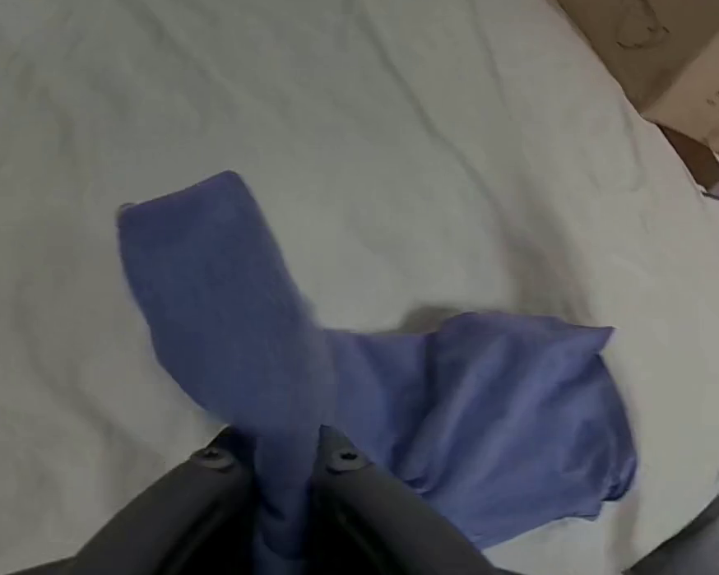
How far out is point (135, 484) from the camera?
23.0cm

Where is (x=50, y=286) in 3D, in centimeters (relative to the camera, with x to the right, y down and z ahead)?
(-19.4, 0.4, 25.1)

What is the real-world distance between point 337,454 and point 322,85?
397mm

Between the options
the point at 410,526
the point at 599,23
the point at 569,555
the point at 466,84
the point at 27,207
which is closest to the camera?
the point at 410,526

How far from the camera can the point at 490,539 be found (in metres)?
0.28

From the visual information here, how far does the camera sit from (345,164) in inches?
15.18

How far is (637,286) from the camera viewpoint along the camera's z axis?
1.608 ft

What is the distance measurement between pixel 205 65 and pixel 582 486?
474 mm

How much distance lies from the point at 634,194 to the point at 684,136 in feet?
1.39

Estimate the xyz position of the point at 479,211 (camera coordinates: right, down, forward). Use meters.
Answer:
(0.113, -0.068, 0.426)

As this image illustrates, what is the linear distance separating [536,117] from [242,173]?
405 millimetres

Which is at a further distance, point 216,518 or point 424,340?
point 424,340

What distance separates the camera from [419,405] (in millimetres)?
298

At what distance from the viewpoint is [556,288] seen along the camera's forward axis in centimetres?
42.7

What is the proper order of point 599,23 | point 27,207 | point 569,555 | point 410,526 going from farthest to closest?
point 599,23, point 569,555, point 27,207, point 410,526

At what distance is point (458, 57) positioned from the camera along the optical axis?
1.774 feet

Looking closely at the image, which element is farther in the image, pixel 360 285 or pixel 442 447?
pixel 360 285

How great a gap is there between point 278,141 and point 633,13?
0.82 metres

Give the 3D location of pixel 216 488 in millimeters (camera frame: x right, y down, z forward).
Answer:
(-26, 39, 82)

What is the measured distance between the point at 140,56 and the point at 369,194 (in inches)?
9.60

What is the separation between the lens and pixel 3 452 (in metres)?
0.20

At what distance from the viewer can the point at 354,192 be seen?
37.6cm

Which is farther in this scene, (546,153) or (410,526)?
(546,153)
